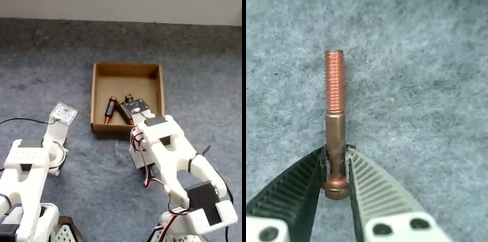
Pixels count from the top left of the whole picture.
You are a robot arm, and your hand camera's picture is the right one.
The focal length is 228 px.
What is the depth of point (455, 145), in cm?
12.0
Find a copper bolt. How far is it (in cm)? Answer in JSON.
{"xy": [335, 125], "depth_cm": 11.2}
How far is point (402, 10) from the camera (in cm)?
10.7
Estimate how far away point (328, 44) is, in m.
0.115
